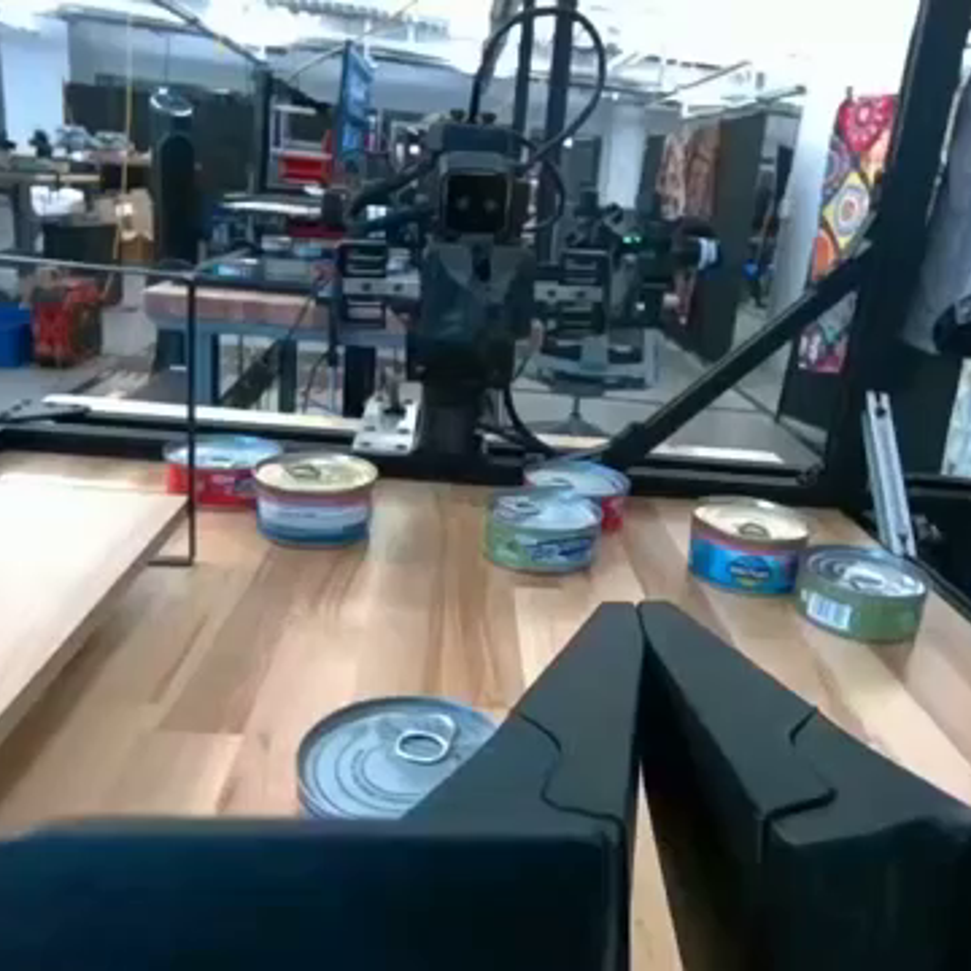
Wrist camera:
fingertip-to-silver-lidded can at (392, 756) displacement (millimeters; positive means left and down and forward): (81, 169, 204)
